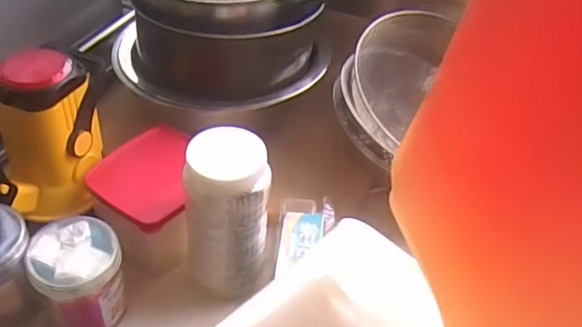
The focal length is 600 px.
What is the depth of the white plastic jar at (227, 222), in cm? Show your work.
Endpoints: (227, 126), (227, 297)
Physical size: about 16.2 cm
Size in pixels = 297 - 126 = 171 px
Depth = focal length * physical size / size in pixels = 600 * 16.2 / 171 = 56.8 cm
